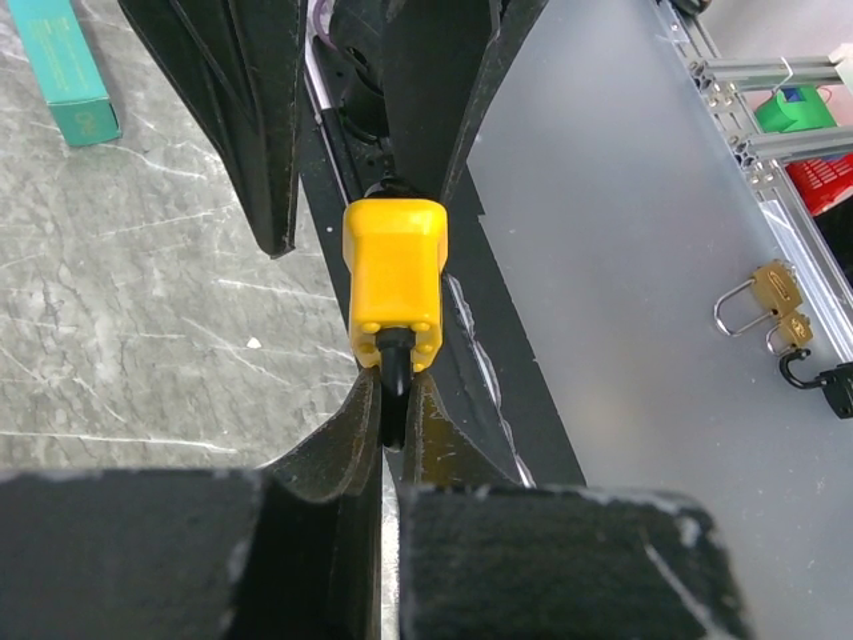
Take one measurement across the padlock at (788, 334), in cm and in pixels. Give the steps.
Physical size ~ 3.3 cm
Endpoints: (778, 324), (801, 347)
Size in the image = sqrt((801 - 778)**2 + (347 - 324)**2) = 33 px
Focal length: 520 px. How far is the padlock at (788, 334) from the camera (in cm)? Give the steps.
Depth = focal length * physical size / size in the image = 520 * 3.3 / 33 = 52.0 cm
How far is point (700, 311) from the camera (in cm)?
54.7
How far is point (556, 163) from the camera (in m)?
0.553
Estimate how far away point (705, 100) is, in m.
0.671
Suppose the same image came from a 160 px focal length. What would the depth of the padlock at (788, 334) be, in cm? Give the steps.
Depth = focal length * physical size / size in the image = 160 * 3.3 / 33 = 16.0 cm
